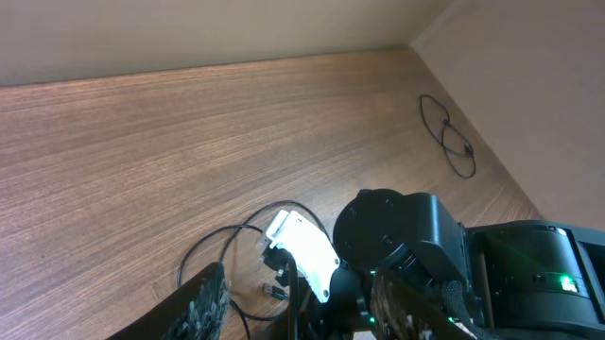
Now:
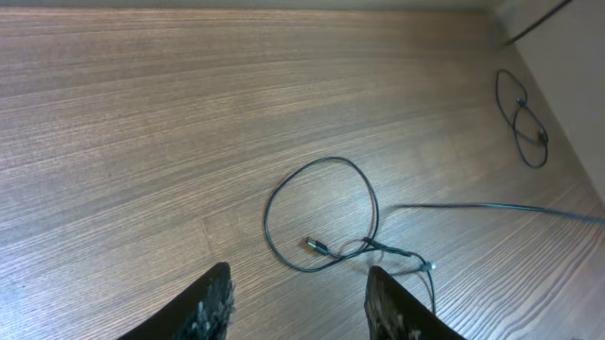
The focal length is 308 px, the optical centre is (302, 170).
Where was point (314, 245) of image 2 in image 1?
[270, 291]
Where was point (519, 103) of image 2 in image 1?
[443, 122]
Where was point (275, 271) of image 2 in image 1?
[235, 325]
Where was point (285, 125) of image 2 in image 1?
[229, 175]
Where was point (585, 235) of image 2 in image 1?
hidden
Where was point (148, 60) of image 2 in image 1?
[80, 132]
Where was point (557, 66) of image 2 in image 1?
[469, 87]
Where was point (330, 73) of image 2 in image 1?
[267, 119]
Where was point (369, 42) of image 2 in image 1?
[300, 86]
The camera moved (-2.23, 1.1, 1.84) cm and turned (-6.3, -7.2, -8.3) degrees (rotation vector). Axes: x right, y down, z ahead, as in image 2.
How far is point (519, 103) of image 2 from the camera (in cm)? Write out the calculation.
Match in image 1: (443, 122)
Lens distortion: small
Corrected for the turn = (443, 122) rotated by (6.3, 7.2, 8.3) degrees = (505, 108)
Shift in x = 505 - 519 = -14 px
Pixels from centre = 505 - 302 = 203 px
Depth = (focal length * move right - pixels from centre * move ahead) / shift = (308 * (-2.23) - 203 * 1.84) / (-14) = (-686.84 - 373.52) / (-14) = -1060.36 / (-14) = 75.7 cm
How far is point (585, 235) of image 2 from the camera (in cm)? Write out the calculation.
Match in image 1: hidden, so can't triangulate
Depth: about 70.5 cm
